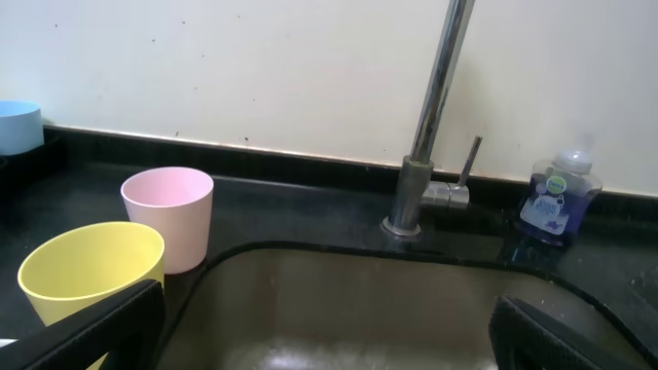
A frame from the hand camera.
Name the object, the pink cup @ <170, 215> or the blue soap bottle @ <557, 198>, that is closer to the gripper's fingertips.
the pink cup

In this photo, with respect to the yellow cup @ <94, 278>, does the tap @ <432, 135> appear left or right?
right

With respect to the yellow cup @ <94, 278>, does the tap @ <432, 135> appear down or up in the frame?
up

